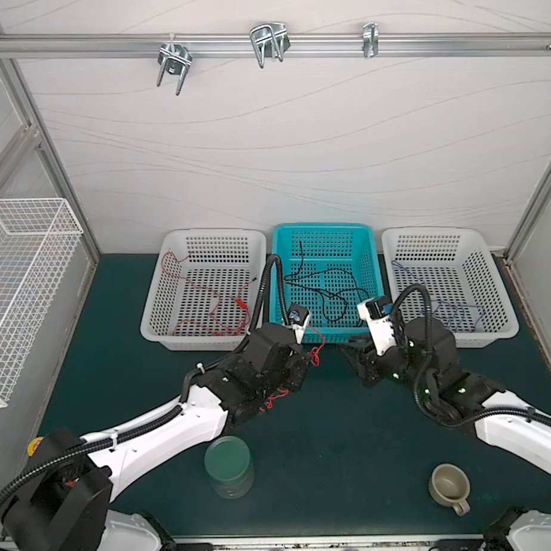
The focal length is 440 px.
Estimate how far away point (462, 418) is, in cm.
60.0
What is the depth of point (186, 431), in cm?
52.6
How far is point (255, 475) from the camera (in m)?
0.844
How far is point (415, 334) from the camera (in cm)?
63.1
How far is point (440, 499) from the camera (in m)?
0.795
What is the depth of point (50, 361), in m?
1.042
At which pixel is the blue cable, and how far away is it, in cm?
(478, 325), 107.5 cm
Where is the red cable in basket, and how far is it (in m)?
(242, 305), 1.118 m
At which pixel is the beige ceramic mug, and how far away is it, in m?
(450, 483), 0.842 m
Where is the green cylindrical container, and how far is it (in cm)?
(228, 466), 75.8 cm
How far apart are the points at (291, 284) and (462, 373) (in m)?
0.601
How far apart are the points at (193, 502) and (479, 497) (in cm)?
54.2
